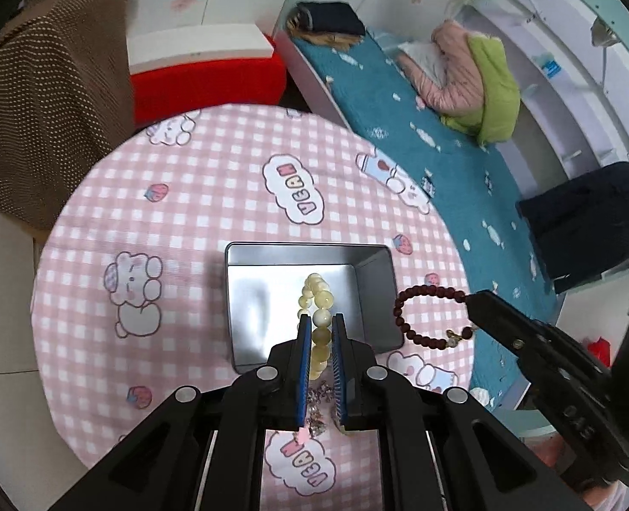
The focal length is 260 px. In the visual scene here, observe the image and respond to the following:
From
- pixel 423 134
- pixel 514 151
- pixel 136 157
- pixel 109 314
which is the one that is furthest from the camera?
pixel 514 151

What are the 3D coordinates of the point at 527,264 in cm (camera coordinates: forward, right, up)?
(100.8, 107.9, -4.7)

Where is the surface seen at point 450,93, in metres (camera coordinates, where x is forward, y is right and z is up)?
(0.940, 0.630, 0.761)

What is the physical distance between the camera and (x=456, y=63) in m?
0.85

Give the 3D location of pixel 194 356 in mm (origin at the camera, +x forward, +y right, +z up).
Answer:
(204, -107, -89)

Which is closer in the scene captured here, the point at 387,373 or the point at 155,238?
the point at 387,373

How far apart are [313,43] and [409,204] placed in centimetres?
101.3

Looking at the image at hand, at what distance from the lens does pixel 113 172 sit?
21.6cm

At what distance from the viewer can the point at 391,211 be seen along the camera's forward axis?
0.34 metres

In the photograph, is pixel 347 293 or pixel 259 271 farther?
pixel 347 293

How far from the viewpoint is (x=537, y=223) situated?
1.06m

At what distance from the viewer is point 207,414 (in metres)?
0.06

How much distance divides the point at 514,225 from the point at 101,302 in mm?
1509

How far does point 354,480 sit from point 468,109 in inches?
54.06

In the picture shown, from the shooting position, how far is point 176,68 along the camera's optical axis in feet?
2.26

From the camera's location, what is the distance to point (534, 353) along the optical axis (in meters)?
0.09

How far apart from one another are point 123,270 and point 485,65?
4.794 feet

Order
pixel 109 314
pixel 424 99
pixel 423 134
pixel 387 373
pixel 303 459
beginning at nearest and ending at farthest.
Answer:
1. pixel 387 373
2. pixel 109 314
3. pixel 303 459
4. pixel 423 134
5. pixel 424 99

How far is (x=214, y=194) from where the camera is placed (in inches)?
10.07

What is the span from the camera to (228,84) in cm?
86.8

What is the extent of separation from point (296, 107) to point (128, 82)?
789 millimetres

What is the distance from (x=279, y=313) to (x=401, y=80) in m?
1.32

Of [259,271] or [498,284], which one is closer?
[259,271]
